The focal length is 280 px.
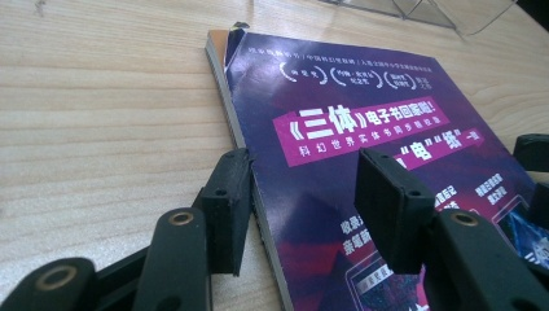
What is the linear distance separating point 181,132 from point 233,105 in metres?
0.025

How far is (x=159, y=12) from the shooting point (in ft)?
0.502

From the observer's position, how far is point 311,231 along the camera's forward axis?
10.4 centimetres

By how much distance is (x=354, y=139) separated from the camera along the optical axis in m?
0.139

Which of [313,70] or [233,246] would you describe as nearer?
[233,246]

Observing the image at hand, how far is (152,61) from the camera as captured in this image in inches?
5.25

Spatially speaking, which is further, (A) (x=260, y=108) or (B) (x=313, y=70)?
(B) (x=313, y=70)

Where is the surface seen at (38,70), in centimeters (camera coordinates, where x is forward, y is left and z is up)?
(11.1, 9.4, 3.4)

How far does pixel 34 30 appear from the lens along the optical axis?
12.0cm

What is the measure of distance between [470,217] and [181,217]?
68 millimetres

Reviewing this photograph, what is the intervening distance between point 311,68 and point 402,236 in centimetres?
11.0

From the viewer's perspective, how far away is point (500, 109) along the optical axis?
0.238 m

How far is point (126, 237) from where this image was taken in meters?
0.092

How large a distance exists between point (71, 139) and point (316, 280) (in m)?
0.101

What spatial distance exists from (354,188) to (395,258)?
5.1 cm

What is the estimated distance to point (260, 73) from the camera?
136 millimetres

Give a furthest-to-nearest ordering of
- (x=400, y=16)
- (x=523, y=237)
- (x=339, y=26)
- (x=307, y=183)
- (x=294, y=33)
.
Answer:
1. (x=400, y=16)
2. (x=339, y=26)
3. (x=294, y=33)
4. (x=523, y=237)
5. (x=307, y=183)

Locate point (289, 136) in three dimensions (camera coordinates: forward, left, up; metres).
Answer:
(0.123, -0.006, 0.008)

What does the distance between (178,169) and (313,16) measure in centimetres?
16.3

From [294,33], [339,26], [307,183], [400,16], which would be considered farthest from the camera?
[400,16]

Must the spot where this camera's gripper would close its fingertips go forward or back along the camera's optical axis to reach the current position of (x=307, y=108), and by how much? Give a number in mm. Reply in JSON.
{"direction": "forward", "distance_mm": 24}

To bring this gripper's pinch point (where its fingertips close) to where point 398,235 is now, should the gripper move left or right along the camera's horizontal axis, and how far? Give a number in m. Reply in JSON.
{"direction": "right", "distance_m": 0.022}

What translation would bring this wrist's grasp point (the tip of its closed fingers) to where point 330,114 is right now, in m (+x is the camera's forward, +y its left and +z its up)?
(0.028, -0.019, 0.028)

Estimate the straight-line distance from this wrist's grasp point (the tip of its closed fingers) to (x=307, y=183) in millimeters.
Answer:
5

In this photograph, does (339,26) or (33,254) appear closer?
(33,254)

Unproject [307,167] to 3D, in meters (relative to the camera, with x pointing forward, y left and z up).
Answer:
(0.118, -0.014, -0.005)

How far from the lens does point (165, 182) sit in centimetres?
10.6
